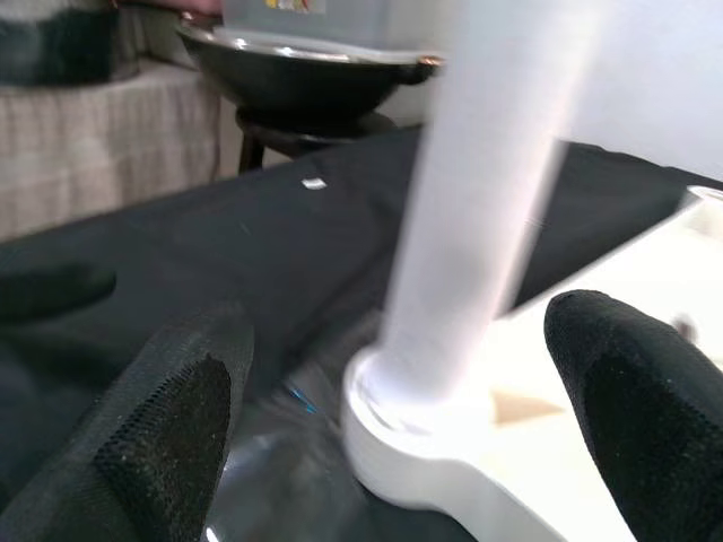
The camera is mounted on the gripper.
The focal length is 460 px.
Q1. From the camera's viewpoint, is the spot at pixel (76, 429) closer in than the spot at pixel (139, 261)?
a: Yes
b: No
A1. a

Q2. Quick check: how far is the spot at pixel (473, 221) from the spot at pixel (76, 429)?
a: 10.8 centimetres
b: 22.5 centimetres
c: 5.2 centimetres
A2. a

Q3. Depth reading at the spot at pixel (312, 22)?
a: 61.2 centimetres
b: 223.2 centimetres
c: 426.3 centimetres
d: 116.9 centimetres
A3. a

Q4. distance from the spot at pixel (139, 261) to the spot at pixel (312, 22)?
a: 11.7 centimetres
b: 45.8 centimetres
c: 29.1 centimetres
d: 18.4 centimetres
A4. b

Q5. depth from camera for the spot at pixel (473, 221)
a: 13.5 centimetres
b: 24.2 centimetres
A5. a

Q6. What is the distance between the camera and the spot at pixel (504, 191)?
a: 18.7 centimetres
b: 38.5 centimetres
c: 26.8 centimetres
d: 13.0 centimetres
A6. d

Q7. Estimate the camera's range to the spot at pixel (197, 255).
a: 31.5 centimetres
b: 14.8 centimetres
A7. a

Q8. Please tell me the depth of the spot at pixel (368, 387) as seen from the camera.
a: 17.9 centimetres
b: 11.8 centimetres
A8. a

